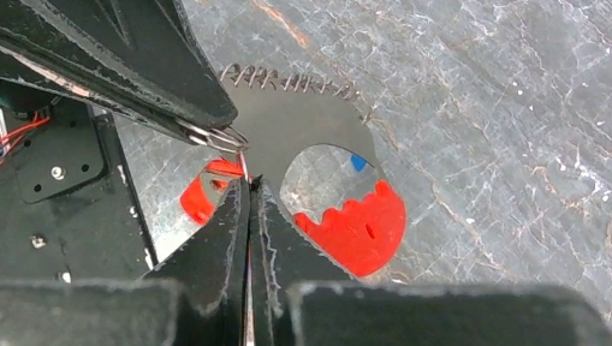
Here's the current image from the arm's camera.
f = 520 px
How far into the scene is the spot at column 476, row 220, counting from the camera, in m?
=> about 0.368 meters
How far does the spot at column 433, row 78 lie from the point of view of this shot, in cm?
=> about 39.6 centimeters
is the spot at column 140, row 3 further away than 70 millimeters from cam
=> yes
